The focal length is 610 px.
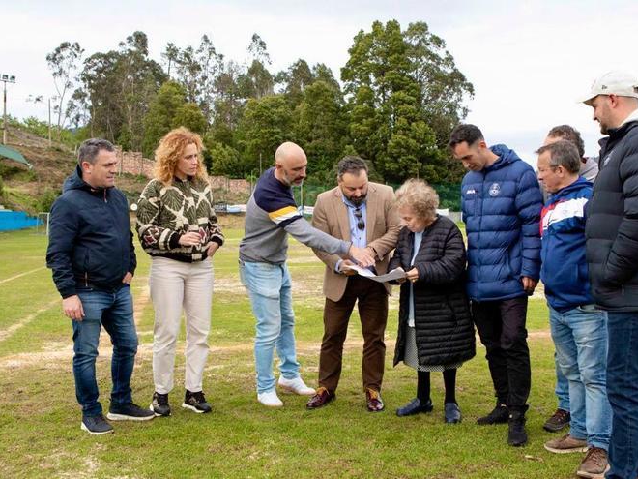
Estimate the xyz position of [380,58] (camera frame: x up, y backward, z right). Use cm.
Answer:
(1704, -5752, 580)

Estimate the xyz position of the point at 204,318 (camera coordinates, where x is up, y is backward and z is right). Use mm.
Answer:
(-607, -4739, -876)

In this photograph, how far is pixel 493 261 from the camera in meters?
4.12

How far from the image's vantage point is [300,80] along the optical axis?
76.8 m

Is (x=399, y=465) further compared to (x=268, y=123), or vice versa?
(x=268, y=123)

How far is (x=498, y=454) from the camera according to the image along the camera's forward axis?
3.72m

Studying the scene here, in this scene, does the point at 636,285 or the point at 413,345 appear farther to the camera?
the point at 413,345

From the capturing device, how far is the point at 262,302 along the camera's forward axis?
4.89 m

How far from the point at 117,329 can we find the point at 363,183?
2.13 metres

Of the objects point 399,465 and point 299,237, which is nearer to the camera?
point 399,465

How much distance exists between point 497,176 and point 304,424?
2.21 meters

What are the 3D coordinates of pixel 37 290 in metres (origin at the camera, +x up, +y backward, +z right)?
(-1.02, -12.48, -5.61)

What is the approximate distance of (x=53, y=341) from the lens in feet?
25.0

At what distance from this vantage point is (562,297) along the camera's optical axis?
11.9ft

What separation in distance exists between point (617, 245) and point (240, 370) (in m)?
4.03

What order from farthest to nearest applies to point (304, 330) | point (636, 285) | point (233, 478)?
point (304, 330), point (233, 478), point (636, 285)

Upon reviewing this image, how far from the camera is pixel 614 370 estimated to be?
9.93 feet

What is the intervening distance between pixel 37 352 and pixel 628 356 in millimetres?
6187

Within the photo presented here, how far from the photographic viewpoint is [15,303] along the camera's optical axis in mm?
10765

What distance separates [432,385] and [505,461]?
5.74ft

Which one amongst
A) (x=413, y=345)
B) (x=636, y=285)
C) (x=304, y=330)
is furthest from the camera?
(x=304, y=330)

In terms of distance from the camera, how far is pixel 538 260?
395cm

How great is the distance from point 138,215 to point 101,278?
54 cm
